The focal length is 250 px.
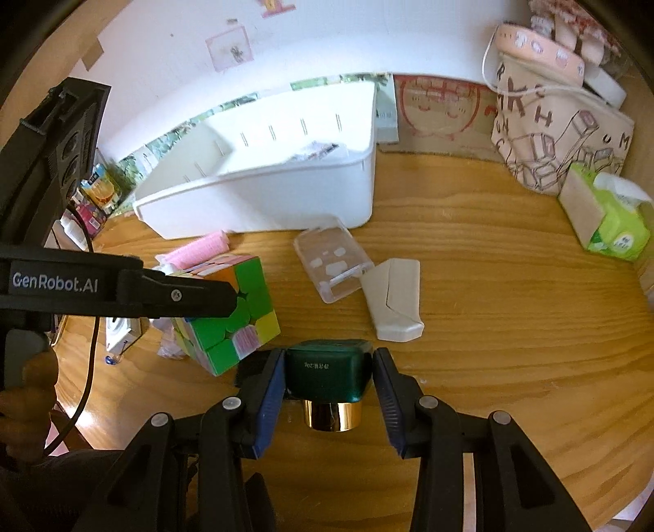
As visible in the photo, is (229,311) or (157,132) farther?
(157,132)

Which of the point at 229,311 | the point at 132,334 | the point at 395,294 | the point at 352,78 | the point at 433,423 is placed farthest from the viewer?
the point at 352,78

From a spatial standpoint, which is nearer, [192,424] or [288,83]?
[192,424]

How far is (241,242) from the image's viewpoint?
10.44 inches

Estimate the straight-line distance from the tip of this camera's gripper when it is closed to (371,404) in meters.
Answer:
0.059

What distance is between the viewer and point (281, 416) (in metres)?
0.166

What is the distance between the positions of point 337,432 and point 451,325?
115mm

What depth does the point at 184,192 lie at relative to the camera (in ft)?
0.689

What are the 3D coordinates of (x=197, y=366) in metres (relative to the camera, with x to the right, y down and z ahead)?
(-0.121, 0.069, 0.198)

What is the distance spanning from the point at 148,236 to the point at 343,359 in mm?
401

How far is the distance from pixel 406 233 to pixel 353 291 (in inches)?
3.21

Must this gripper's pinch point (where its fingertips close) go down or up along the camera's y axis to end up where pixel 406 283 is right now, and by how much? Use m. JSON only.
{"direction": "up", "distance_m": 0.041}

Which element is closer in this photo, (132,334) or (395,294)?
(395,294)

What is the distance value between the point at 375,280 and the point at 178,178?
34.9cm

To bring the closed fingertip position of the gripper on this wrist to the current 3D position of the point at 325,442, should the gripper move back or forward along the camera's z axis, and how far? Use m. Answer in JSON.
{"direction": "forward", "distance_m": 0.022}

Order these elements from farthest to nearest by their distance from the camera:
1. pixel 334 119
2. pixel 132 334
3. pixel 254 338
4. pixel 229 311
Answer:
pixel 334 119 → pixel 132 334 → pixel 254 338 → pixel 229 311

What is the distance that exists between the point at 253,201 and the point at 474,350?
0.226 m

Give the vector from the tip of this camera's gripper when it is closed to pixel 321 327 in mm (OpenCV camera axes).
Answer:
(-9, -6, 68)

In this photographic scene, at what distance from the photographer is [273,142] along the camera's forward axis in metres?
0.383

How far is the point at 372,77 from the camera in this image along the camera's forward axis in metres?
0.266

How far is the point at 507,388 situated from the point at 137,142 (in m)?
0.734

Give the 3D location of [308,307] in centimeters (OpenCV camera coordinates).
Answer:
(-1.9, 1.5, 20.8)

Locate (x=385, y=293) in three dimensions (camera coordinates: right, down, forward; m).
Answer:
(0.038, 0.003, 0.175)

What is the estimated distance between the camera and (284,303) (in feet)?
0.703

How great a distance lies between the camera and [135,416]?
0.180m

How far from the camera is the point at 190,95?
0.977ft

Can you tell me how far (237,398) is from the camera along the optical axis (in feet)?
0.249
